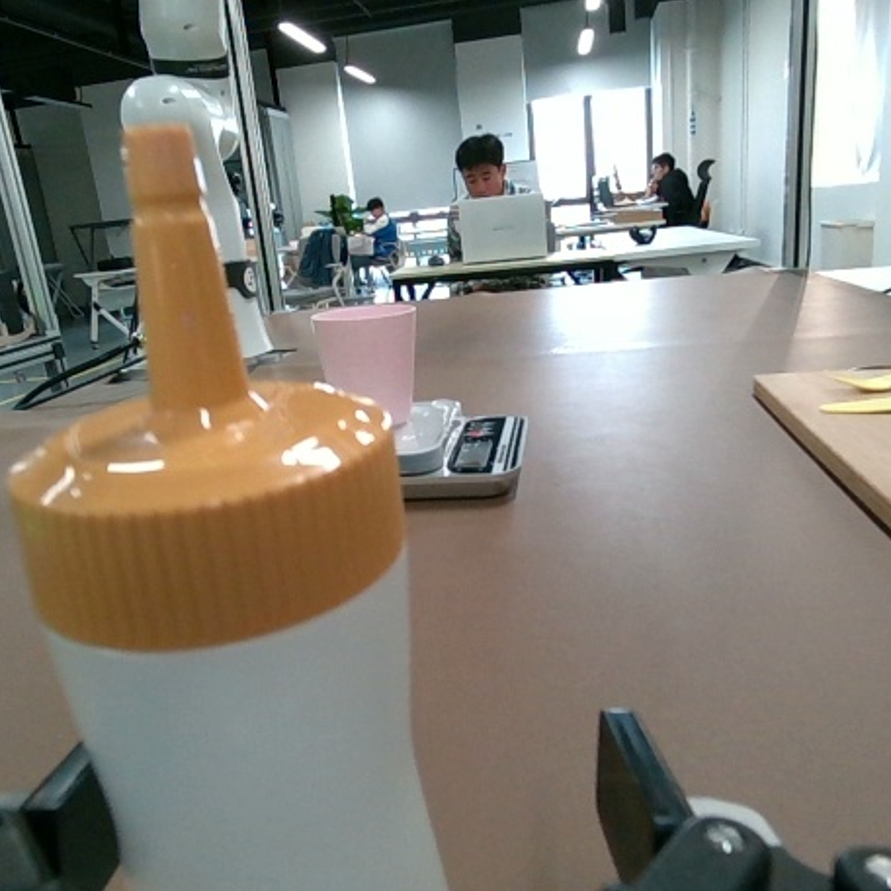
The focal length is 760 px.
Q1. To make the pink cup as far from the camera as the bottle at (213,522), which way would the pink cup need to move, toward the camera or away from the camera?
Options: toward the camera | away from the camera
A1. toward the camera

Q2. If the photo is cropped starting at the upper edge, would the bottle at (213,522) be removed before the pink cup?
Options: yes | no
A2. no

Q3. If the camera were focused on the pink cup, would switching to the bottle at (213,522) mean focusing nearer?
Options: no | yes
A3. yes

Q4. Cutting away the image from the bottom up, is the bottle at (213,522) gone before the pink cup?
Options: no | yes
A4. yes

